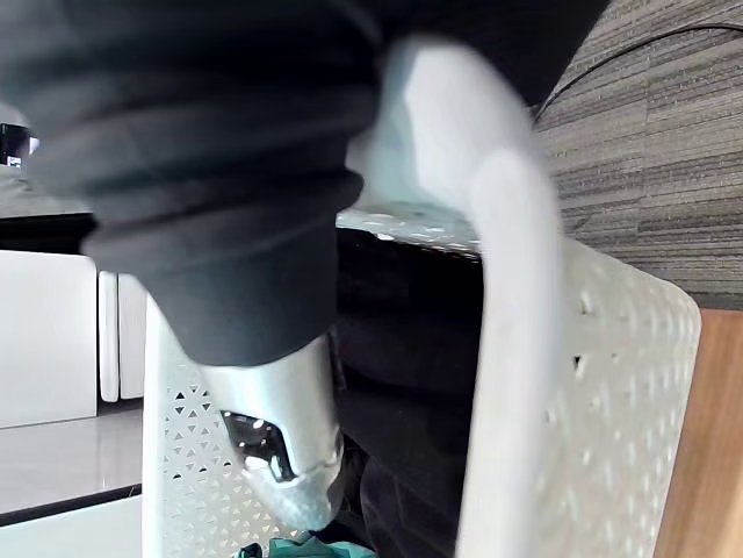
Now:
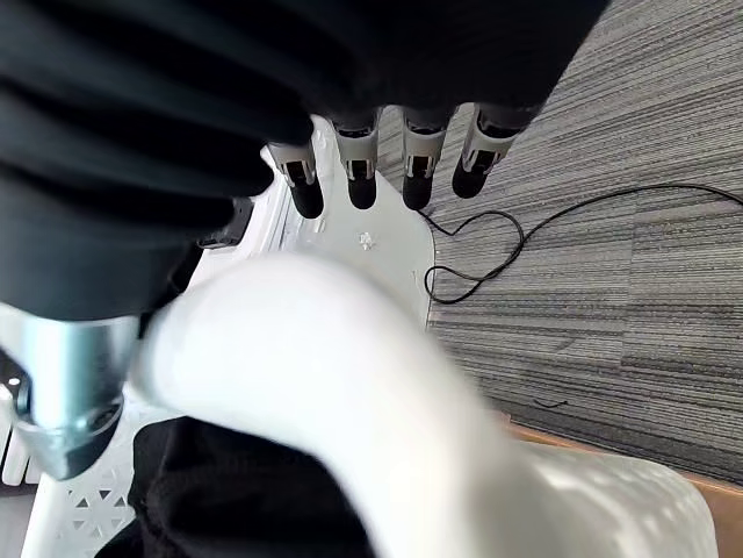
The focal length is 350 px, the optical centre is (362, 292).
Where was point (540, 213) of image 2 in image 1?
hidden
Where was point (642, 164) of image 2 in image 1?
[654, 11]
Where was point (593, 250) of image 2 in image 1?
[607, 118]
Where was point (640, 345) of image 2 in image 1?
[656, 208]
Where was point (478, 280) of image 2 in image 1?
hidden
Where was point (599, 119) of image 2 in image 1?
out of view
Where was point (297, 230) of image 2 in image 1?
hidden
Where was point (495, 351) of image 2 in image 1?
hidden
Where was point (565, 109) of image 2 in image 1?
out of view
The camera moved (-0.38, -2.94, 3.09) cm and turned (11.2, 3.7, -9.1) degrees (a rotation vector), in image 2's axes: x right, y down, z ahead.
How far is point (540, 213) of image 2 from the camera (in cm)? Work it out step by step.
Same point in image 1: hidden, so can't triangulate
Depth ≈ 66.4 cm
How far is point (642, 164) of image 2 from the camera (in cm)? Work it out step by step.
Same point in image 1: (654, 11)
Lens distortion: too large to triangulate
Depth ≈ 55.1 cm
